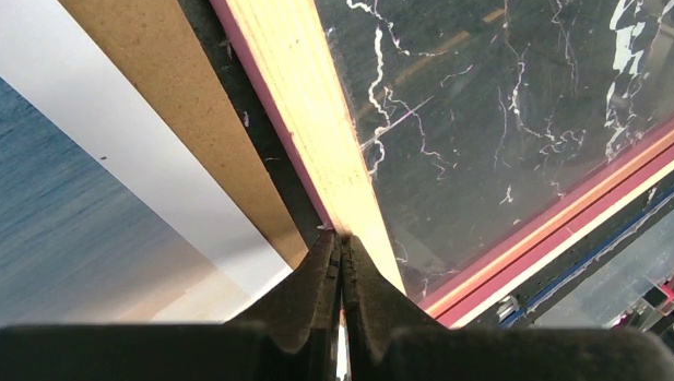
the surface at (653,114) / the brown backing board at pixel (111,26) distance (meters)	0.289
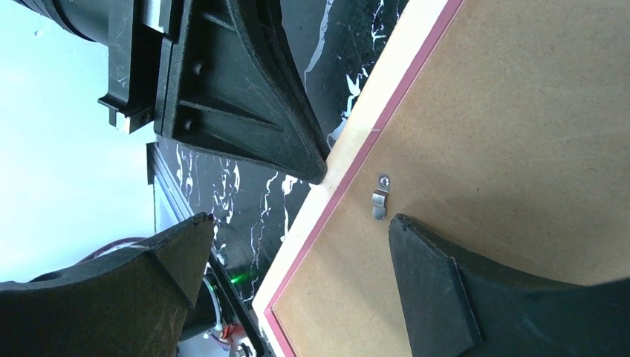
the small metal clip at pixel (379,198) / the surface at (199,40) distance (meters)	0.109
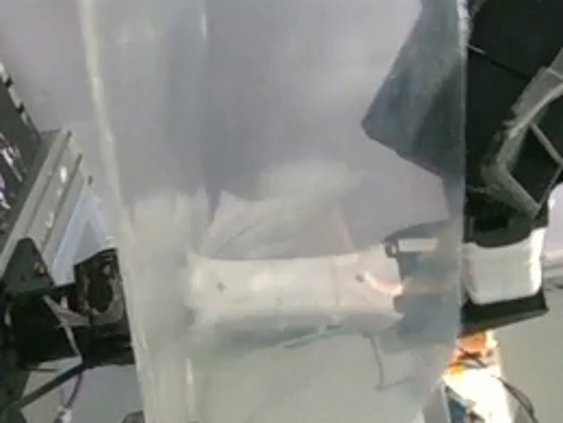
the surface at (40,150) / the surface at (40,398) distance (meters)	0.272
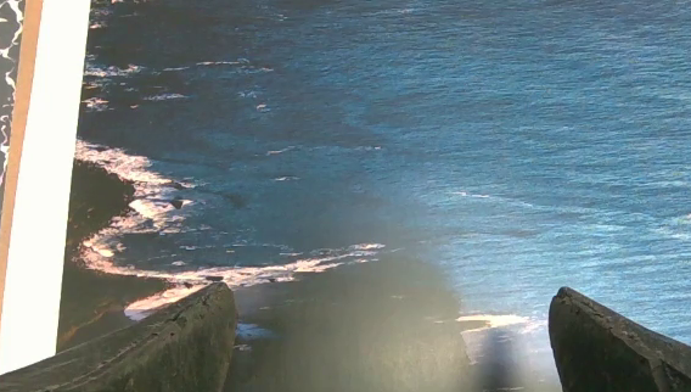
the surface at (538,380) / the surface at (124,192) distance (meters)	0.151
